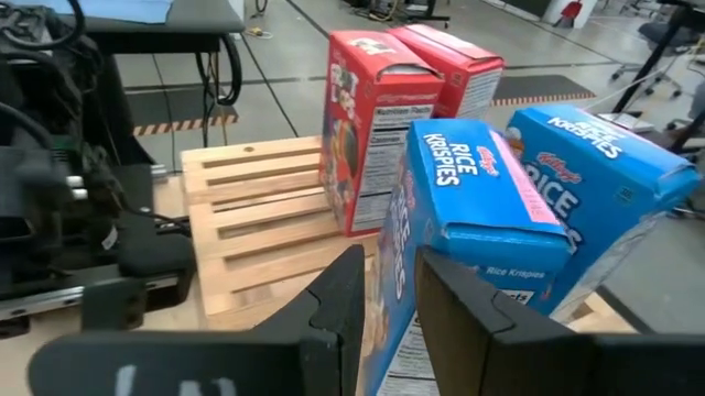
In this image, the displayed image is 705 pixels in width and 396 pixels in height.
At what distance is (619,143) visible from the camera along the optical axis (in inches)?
6.07

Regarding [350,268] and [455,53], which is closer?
[350,268]

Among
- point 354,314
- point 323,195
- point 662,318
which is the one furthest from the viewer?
point 662,318

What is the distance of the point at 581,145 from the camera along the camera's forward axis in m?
0.157

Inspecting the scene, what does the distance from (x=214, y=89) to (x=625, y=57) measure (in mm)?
5066

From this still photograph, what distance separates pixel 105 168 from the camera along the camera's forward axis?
1.044ft

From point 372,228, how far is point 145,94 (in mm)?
2508

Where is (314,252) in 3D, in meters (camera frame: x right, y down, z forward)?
(-0.028, 0.036, 0.242)

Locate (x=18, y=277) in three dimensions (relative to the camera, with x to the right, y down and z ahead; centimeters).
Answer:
(-17.1, 3.9, 17.8)

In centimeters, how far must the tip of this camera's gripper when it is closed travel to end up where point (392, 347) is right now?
4.7

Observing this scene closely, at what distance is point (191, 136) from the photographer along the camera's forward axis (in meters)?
1.978

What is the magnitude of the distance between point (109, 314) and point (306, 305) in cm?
18.0

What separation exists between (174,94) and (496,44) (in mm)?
3408

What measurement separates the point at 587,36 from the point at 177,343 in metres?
6.186

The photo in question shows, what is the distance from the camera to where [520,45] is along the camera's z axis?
410.5cm

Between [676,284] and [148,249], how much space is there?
236.8 centimetres

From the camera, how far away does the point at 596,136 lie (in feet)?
0.520

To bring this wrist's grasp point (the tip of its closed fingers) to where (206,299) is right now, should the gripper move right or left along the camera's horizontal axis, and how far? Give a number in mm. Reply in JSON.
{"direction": "left", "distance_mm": 98}

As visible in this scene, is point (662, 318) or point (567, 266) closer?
point (567, 266)

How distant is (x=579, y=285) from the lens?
0.179m

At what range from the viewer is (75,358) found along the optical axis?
3.5cm

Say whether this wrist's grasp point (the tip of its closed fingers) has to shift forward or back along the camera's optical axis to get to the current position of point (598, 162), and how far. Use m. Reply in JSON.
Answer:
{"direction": "forward", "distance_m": 0.042}

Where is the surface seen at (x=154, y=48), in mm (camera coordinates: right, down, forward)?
(-355, -269, 621)

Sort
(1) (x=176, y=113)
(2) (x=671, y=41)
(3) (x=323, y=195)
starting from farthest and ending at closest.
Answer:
(2) (x=671, y=41) → (1) (x=176, y=113) → (3) (x=323, y=195)

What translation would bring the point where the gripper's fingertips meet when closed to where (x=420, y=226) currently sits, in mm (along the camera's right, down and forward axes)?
(12, -10, 13)

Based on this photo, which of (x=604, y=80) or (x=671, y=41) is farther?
(x=604, y=80)

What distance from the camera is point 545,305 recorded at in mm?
190
